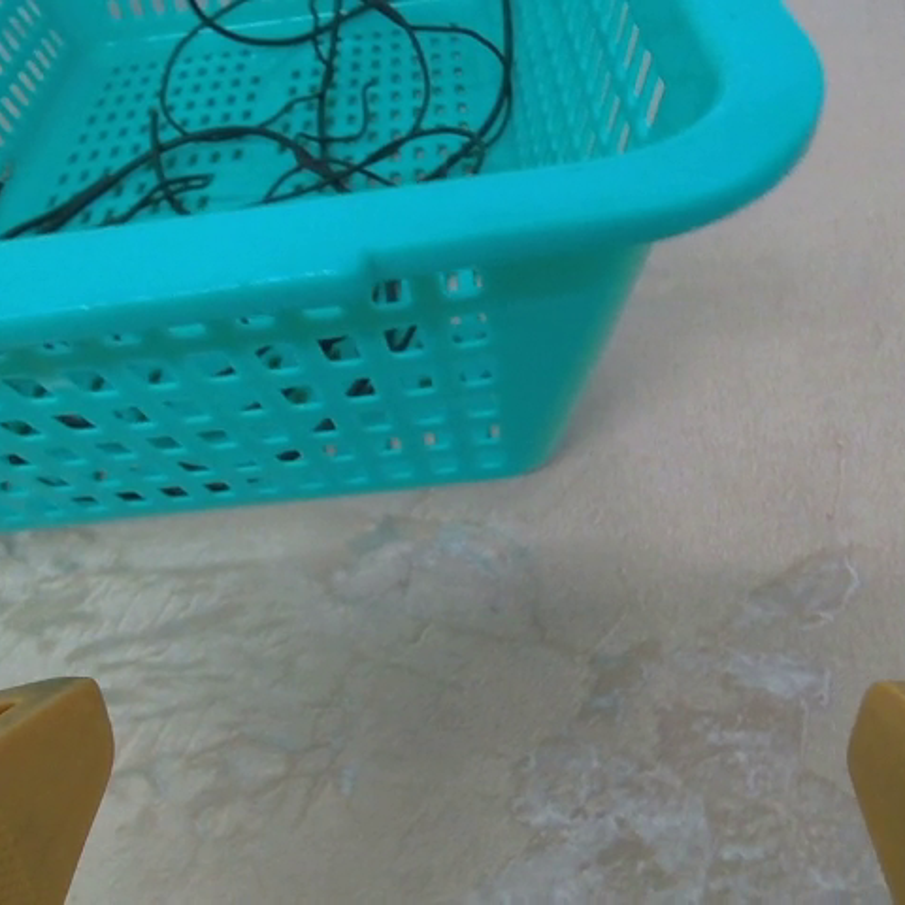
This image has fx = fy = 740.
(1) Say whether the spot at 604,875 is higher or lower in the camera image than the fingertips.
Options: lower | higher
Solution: lower
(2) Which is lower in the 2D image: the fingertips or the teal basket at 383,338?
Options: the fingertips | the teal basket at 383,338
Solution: the fingertips
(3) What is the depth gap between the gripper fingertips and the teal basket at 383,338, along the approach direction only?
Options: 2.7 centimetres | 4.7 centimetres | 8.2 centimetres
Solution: 4.7 centimetres
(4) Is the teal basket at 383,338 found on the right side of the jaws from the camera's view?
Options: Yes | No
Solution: No
